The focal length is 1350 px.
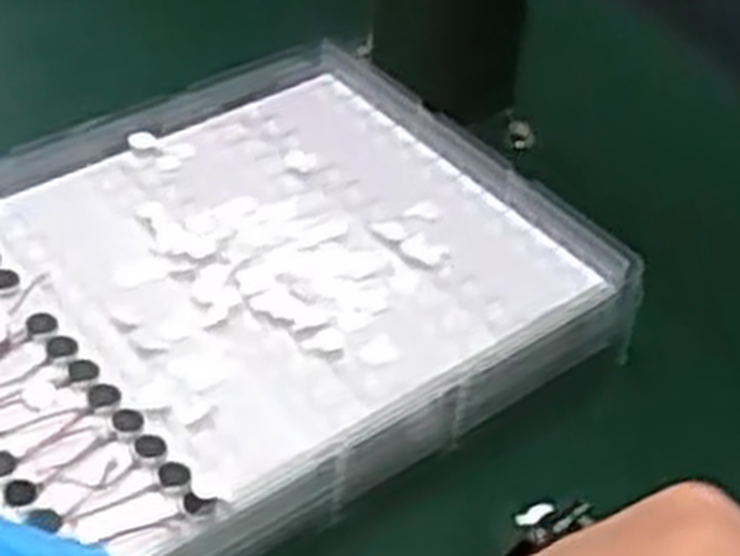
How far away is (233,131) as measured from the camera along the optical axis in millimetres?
490

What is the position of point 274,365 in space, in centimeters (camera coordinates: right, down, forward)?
(-2.8, 2.6, 40.1)

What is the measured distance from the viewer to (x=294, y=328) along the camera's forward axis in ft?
1.351

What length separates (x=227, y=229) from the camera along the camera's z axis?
0.447 metres

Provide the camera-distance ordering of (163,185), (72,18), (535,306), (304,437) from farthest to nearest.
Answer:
(72,18)
(163,185)
(535,306)
(304,437)

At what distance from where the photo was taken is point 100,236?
43.5 cm

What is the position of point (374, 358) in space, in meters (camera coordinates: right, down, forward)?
(0.001, 0.024, 0.408)

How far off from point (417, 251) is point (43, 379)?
12.7 cm

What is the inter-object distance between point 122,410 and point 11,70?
26.8cm

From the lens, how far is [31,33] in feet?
1.939

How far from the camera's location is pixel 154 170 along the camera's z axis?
46.6cm

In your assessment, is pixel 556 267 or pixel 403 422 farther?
pixel 556 267

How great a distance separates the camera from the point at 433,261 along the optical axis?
1.440 ft

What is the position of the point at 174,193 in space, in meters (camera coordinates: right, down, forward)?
(-0.066, -0.028, 0.458)

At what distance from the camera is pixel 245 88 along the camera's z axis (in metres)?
0.507

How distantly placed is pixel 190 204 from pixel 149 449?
109 mm

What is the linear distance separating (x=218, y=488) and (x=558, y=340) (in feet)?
0.385

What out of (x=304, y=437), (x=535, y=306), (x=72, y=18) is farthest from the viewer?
(x=72, y=18)

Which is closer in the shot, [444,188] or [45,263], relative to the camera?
[45,263]

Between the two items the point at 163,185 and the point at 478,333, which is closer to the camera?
the point at 478,333

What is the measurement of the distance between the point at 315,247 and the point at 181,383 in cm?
7.2

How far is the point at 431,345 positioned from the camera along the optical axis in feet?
1.349
